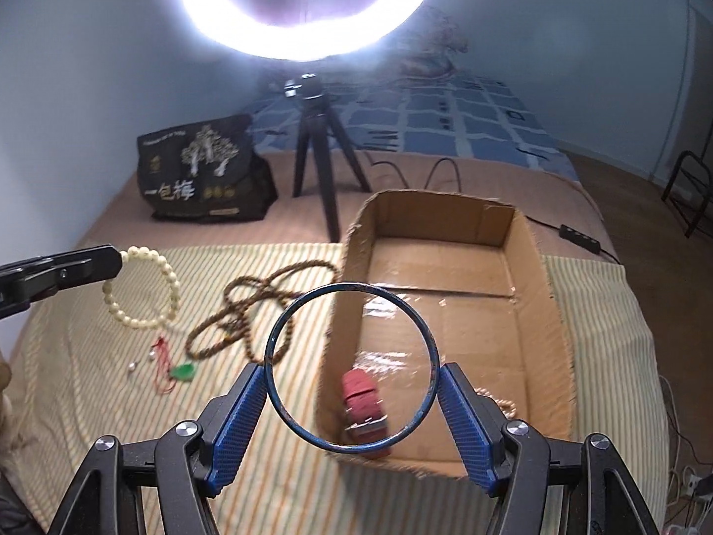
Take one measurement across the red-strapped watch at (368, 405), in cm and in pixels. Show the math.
Actual size: about 2.2 cm
Endpoints: (345, 407), (381, 404)
Size in the image = sqrt((381 - 345)^2 + (407 - 404)^2) = 36 px
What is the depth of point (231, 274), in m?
0.341
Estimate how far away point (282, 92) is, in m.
0.960
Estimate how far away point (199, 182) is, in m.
0.381
